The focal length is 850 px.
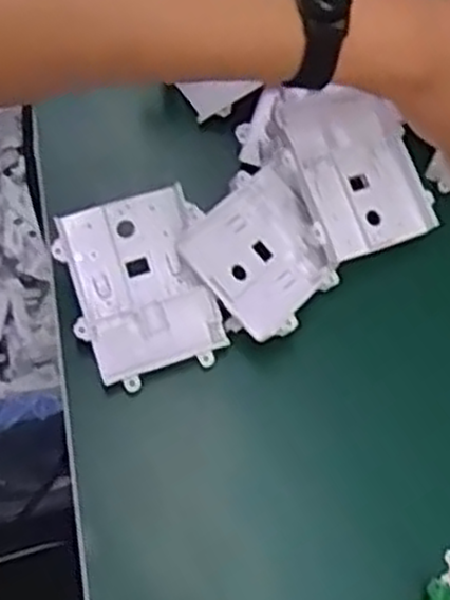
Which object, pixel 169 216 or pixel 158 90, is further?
pixel 158 90

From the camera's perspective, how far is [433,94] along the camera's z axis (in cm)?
35.4

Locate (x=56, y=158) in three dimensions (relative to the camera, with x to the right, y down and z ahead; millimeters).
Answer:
(-97, -82, 490)

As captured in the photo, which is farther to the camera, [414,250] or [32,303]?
[32,303]

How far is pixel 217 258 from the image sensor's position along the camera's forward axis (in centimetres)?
39.0

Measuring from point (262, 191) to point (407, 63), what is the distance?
4.05 inches

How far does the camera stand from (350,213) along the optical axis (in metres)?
0.408

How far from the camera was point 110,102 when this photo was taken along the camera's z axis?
47.5cm

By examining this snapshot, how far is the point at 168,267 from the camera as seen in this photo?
1.336 ft

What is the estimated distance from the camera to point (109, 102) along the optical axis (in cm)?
47.4

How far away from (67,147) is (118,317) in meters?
0.137

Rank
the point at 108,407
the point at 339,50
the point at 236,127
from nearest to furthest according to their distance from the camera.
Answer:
1. the point at 339,50
2. the point at 108,407
3. the point at 236,127

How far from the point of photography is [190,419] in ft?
1.310

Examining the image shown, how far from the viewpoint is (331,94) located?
1.381 feet

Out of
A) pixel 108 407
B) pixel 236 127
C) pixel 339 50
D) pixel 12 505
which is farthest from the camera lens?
pixel 12 505

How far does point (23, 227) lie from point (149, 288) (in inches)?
17.85

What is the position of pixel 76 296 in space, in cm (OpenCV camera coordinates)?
(-7.0, -0.2, 40.4)

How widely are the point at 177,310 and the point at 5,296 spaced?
0.428m

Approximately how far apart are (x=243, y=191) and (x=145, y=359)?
0.092m

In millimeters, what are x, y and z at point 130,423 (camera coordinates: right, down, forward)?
(-43, 56, 395)

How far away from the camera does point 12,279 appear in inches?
31.36

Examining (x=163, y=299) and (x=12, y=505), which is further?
(x=12, y=505)

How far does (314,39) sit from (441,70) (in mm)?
63
